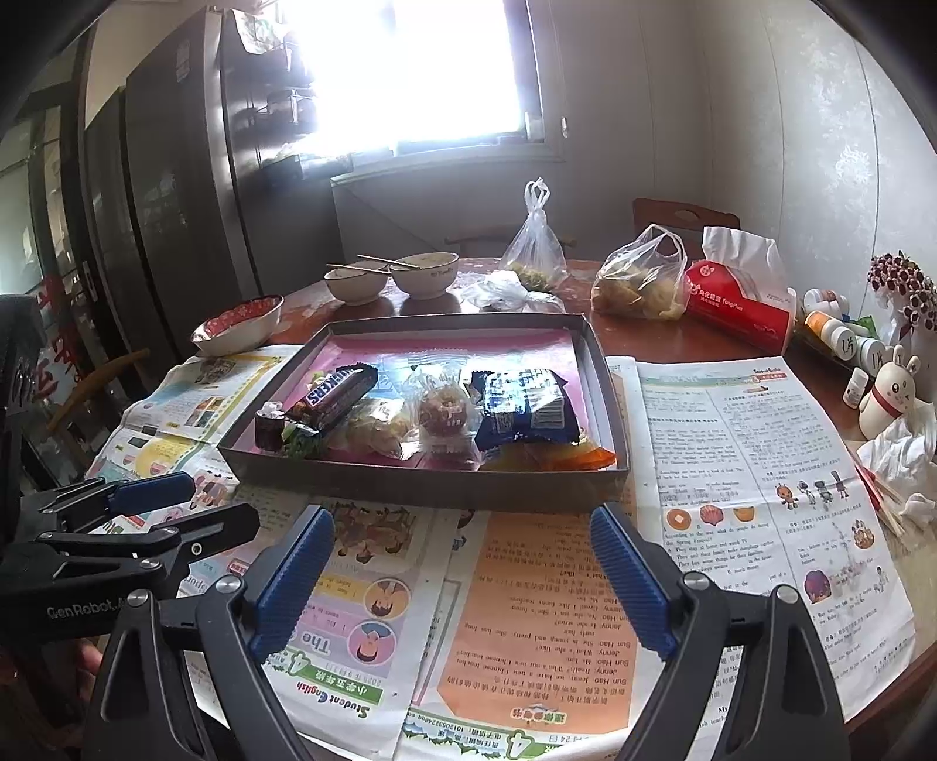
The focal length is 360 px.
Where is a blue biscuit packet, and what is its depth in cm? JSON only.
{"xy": [525, 405], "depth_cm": 21.5}
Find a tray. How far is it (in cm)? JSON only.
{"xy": [460, 490], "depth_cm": 21.7}
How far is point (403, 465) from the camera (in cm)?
23.1
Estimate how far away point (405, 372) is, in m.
0.356
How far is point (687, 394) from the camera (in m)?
0.305
